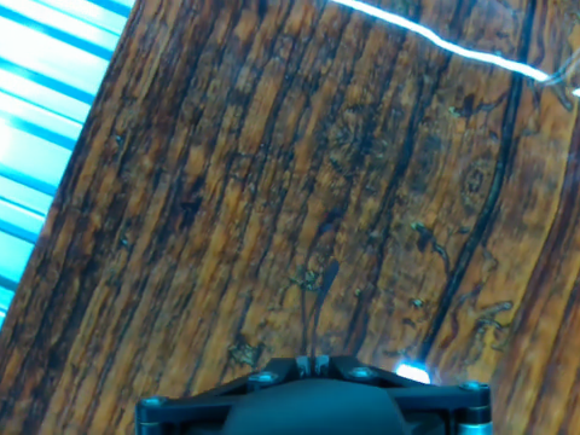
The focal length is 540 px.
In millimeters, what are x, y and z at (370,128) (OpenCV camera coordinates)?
(68, -75, 461)

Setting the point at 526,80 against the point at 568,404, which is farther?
the point at 526,80

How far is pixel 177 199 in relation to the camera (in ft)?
1.480

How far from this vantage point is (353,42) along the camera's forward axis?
469 mm

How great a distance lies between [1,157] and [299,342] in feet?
0.922

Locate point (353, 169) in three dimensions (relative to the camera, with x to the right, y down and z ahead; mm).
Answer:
(53, -40, 457)

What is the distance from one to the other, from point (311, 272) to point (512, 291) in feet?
0.558

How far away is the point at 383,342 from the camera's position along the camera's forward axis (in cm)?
44.1

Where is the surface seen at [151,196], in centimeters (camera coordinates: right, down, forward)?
(-11.2, -1.7, 45.1)

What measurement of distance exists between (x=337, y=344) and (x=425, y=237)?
11.5cm

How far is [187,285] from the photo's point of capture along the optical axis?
0.444 metres

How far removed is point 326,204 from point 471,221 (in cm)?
12.4

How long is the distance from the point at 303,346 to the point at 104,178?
0.211 meters

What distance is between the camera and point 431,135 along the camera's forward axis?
0.461 m

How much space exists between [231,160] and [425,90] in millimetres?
177

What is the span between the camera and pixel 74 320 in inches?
17.29

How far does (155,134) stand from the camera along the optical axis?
0.457 metres

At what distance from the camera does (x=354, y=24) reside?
1.543ft

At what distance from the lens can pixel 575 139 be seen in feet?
1.519
